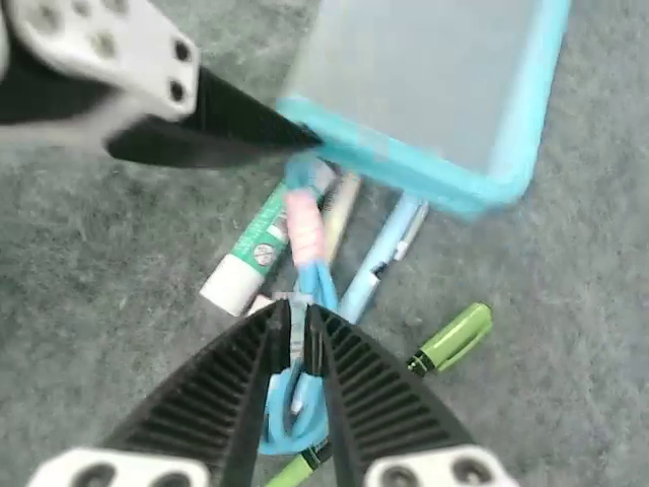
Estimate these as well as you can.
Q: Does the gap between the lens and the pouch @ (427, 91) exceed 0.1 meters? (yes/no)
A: Yes.
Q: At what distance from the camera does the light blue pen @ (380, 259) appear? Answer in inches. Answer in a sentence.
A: From the lens, the light blue pen @ (380, 259) is about 8.9 inches away.
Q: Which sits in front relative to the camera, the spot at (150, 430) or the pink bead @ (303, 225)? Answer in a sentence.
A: Looking at the spot at (150, 430) and the pink bead @ (303, 225), the camera sits closer to the spot at (150, 430).
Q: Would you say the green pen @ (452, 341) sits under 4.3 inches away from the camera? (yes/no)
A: No.
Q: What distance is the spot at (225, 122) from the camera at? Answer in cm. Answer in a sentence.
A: The range from the camera to the spot at (225, 122) is 12.9 centimeters.
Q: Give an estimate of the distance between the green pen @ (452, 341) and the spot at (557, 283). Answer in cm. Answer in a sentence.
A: The spot at (557, 283) lies at a distance from the green pen @ (452, 341) of about 7.3 centimeters.
